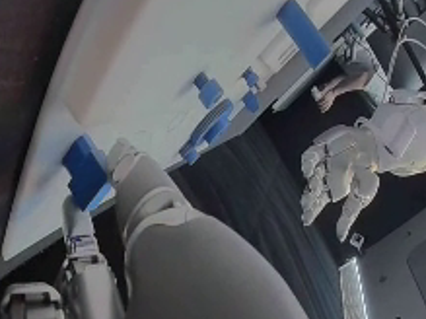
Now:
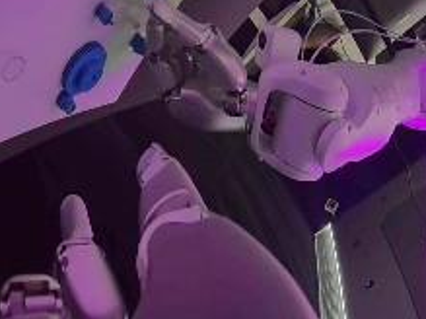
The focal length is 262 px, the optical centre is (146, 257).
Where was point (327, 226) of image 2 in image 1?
[352, 260]
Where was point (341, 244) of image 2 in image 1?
[367, 279]
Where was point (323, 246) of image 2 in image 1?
[349, 280]
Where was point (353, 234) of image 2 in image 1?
[378, 269]
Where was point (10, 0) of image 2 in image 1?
[228, 62]
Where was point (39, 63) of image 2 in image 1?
[192, 116]
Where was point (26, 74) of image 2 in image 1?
[179, 126]
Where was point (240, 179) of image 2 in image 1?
[275, 215]
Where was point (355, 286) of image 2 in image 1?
out of view
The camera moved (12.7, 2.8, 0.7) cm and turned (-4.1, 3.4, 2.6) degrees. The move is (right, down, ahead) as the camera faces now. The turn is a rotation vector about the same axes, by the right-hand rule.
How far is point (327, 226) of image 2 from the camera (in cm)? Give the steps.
Same point in image 1: (352, 260)
Lens distortion: too large to triangulate
Depth ≈ 230.3 cm
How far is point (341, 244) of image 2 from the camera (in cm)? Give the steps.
Same point in image 1: (367, 279)
Lens distortion: too large to triangulate
Depth ≈ 199.6 cm
